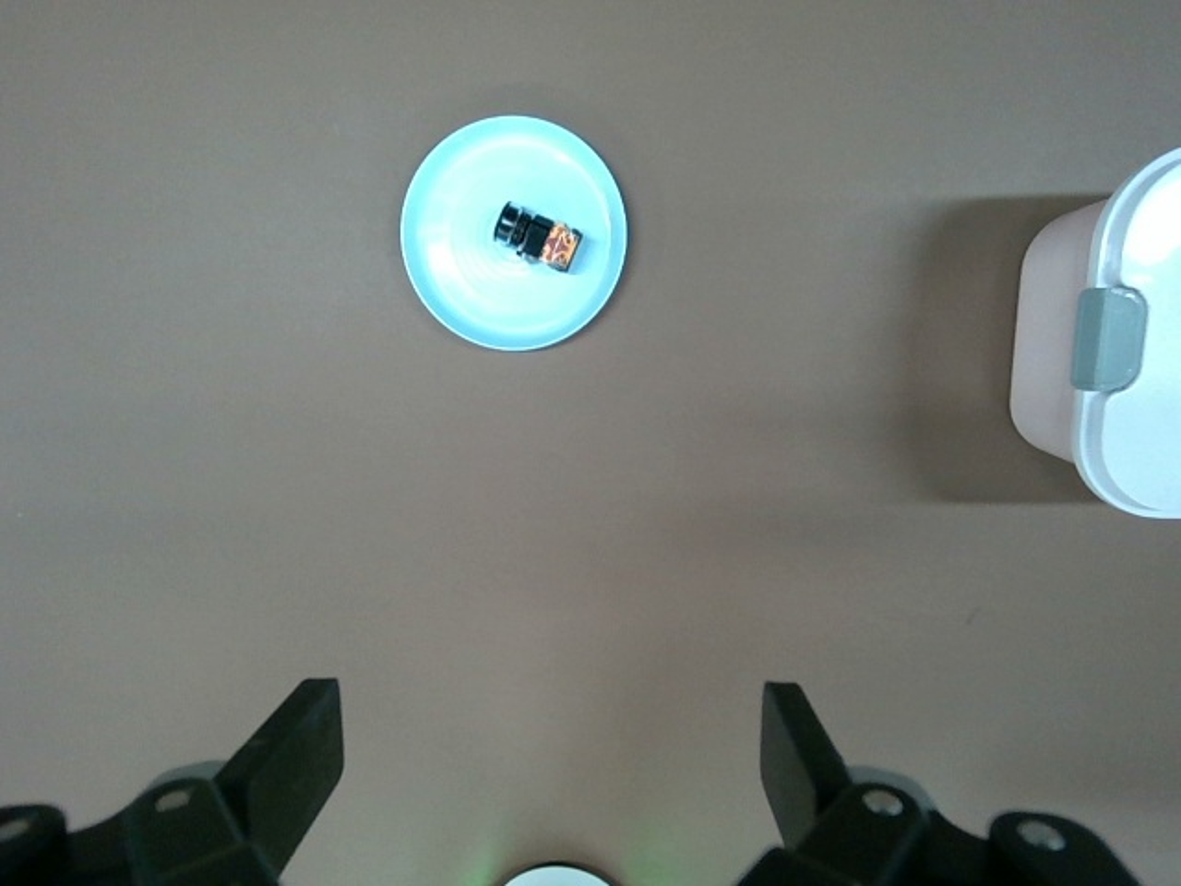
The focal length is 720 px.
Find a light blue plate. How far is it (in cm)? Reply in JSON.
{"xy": [462, 277], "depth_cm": 60.1}
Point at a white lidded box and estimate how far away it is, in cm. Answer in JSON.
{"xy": [1108, 353], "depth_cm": 44.9}
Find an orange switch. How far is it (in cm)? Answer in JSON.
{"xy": [539, 233], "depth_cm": 57.0}
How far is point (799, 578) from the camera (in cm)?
64.7
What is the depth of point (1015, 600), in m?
0.644
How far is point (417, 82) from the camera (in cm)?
58.0
